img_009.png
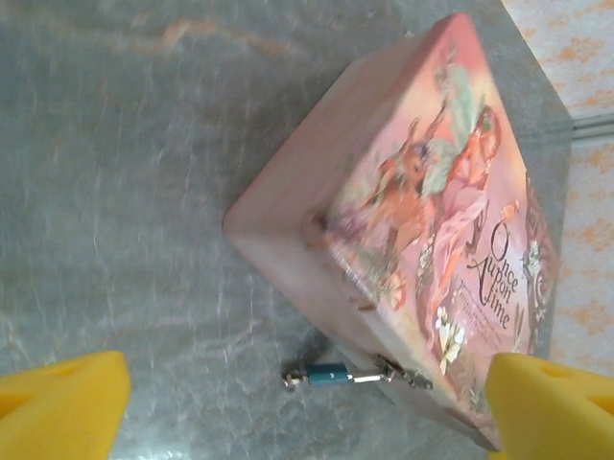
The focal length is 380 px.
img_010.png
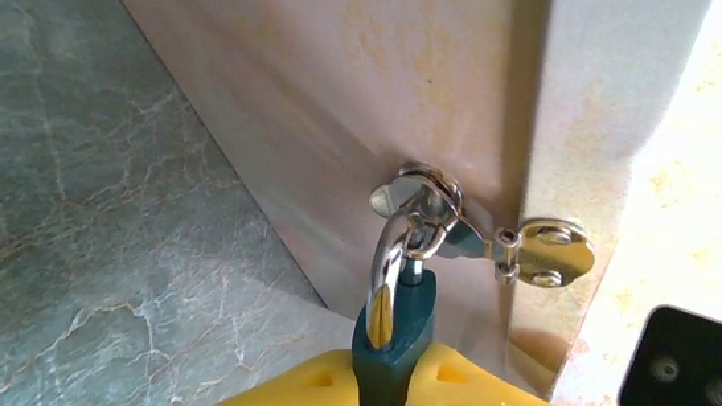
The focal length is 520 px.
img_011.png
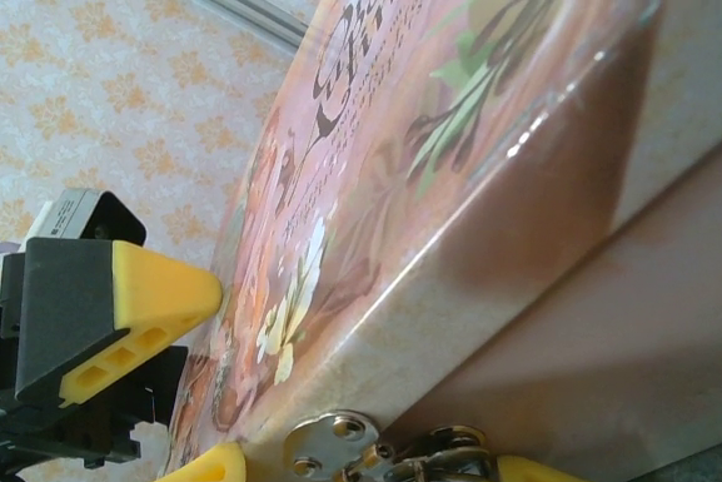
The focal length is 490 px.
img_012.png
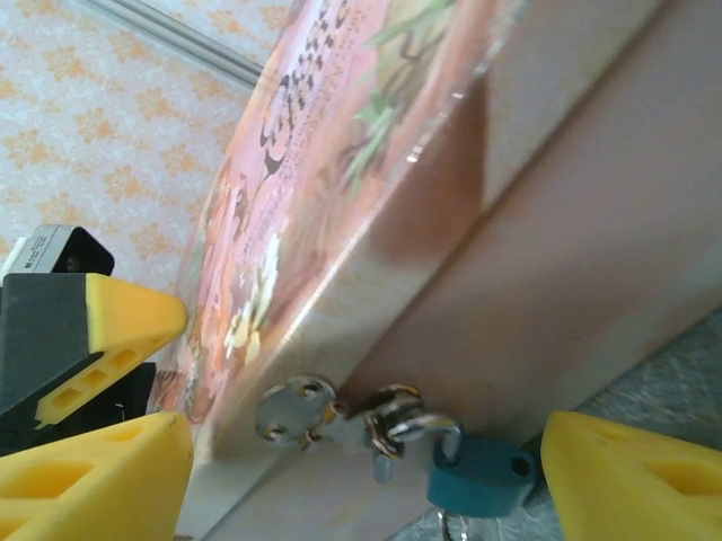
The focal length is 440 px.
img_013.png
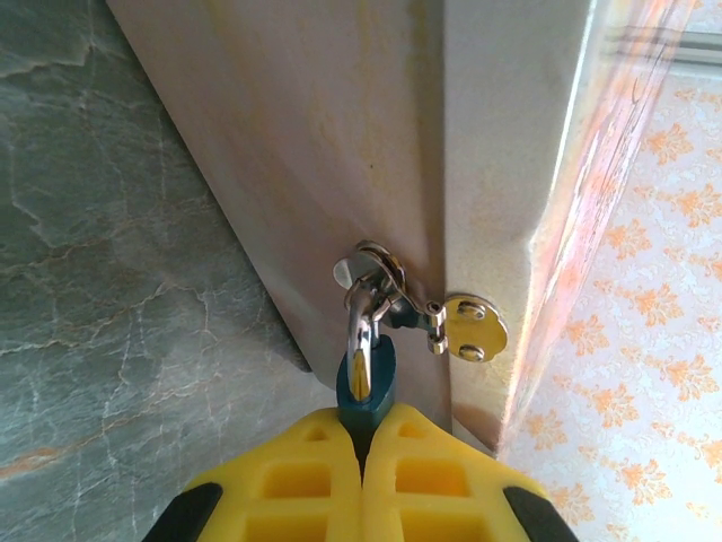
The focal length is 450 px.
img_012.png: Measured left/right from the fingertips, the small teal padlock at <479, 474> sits 1 inch right.
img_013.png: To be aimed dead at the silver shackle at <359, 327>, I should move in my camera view up.
